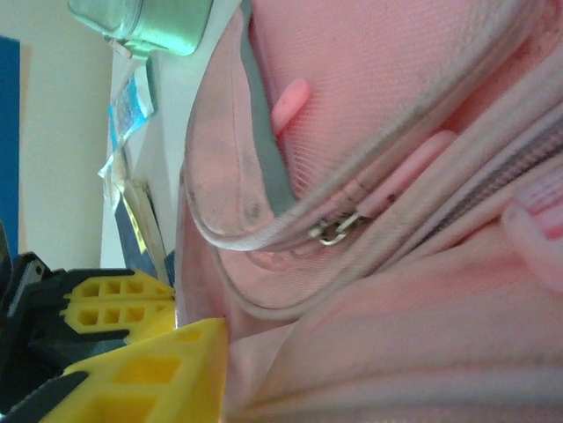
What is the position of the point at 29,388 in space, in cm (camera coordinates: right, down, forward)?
(-12.8, 9.0, 17.5)

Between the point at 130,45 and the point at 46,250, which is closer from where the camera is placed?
the point at 130,45

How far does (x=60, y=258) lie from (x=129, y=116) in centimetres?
35.7

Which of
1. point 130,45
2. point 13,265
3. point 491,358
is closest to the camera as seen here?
point 491,358

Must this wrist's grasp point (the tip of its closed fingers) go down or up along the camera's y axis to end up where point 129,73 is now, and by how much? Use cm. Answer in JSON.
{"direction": "up", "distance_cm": 25.9}

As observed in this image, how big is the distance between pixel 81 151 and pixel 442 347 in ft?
2.440

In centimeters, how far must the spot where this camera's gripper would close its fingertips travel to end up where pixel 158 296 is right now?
13.8

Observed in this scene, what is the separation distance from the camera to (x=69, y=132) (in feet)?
2.123

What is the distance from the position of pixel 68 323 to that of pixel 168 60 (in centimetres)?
39.3

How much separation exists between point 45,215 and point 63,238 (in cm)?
5.9

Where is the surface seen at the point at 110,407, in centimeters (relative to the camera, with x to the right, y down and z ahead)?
(-3.0, 3.5, 6.1)

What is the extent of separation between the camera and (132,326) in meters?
0.189

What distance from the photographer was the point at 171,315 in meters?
0.202

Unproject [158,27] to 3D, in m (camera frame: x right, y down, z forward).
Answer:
(-0.132, -0.201, 0.375)

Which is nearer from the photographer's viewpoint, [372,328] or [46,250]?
[372,328]

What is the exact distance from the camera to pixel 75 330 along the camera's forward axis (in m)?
0.181

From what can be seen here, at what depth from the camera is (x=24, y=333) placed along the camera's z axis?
7.01 inches

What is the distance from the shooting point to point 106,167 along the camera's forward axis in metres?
0.636

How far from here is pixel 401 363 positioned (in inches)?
2.83

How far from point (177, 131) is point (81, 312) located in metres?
0.314

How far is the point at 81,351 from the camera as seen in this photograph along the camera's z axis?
178 mm

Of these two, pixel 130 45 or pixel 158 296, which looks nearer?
pixel 158 296

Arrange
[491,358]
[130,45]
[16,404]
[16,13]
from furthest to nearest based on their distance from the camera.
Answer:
[16,13] → [130,45] → [16,404] → [491,358]

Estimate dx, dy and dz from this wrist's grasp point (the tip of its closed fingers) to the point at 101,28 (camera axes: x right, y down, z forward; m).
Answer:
(-0.210, -0.248, 0.308)

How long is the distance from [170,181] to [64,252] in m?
0.383

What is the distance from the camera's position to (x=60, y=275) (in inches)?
8.03

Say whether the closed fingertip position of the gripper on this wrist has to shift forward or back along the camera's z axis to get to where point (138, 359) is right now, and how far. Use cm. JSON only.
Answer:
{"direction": "back", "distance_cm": 2.2}
